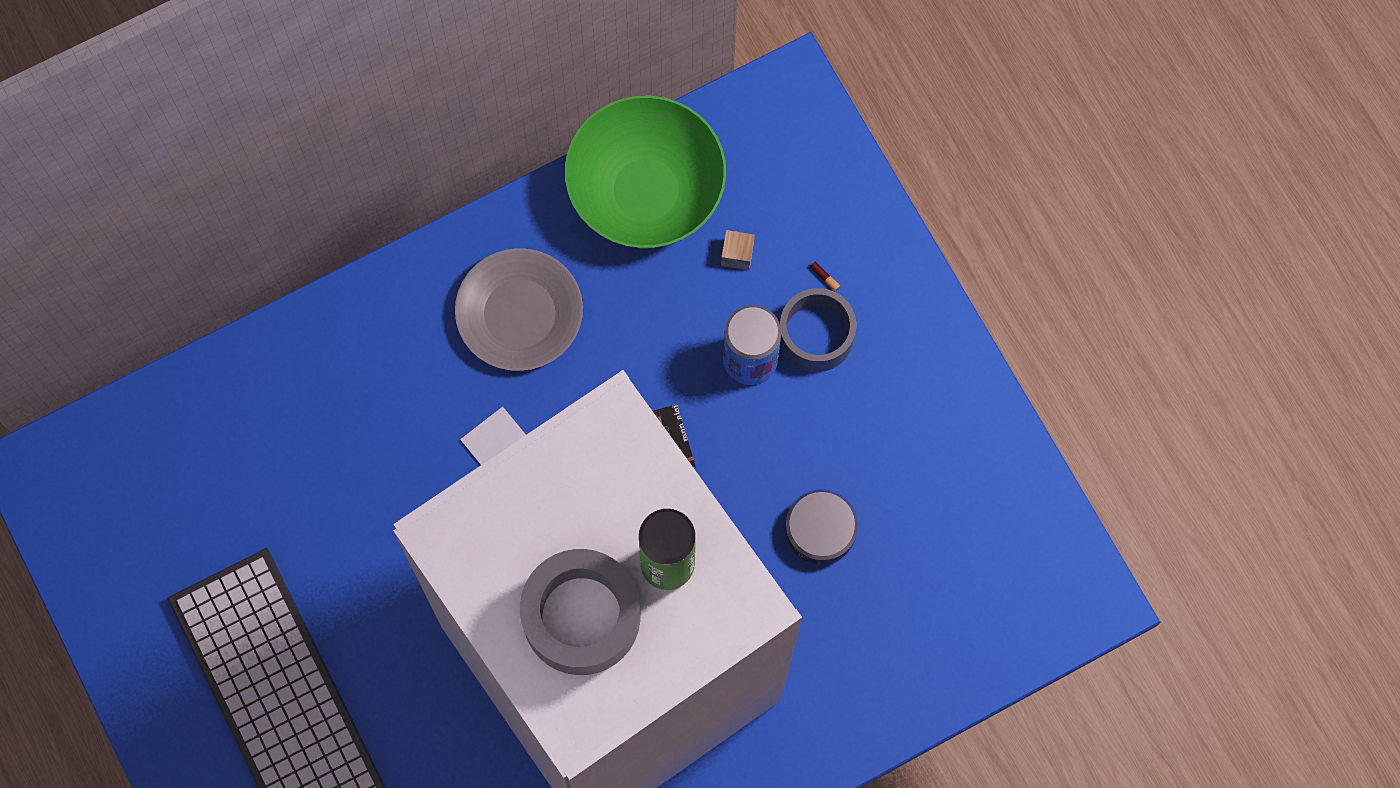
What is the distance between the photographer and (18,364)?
3.517 metres

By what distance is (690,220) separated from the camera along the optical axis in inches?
125.86

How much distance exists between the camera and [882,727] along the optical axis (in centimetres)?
306.1

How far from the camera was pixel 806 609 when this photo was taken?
3.097 meters

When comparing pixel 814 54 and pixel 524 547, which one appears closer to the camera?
pixel 524 547

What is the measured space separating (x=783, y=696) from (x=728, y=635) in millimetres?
543

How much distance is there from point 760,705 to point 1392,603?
4.197ft

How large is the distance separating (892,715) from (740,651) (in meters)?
0.571

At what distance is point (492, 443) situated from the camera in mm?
3143

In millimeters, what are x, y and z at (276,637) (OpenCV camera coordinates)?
(-495, 285, 3070)

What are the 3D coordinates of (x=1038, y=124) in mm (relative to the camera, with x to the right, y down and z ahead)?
(520, -414, 4034)

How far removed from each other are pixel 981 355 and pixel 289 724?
36.76 inches

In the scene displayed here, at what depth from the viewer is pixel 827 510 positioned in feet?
10.147

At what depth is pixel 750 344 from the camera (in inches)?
120.27

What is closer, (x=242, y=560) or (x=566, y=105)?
(x=242, y=560)

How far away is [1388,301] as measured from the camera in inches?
156.04
